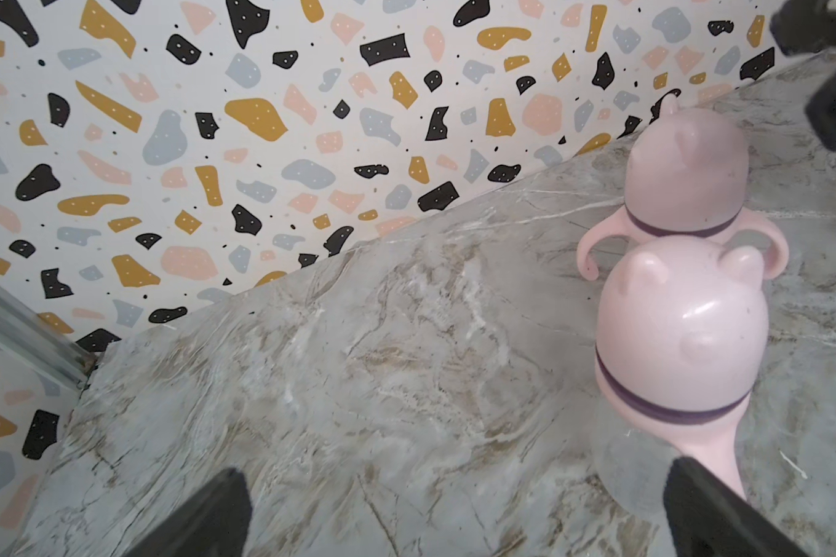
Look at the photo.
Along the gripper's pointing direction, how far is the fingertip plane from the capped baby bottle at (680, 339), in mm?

70

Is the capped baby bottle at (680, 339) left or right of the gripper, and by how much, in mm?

92 right

